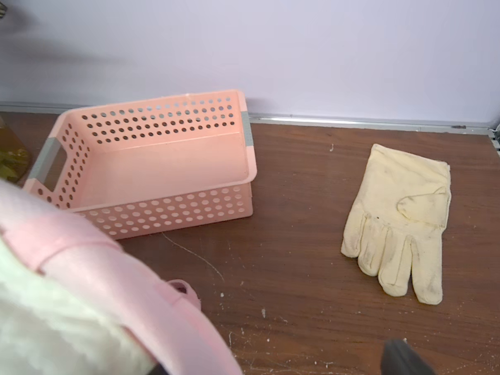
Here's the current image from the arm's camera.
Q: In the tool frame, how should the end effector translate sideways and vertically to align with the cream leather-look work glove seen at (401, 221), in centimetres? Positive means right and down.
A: [18.3, 13.3]
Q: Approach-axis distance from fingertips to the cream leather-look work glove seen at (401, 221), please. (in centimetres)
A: 30.2
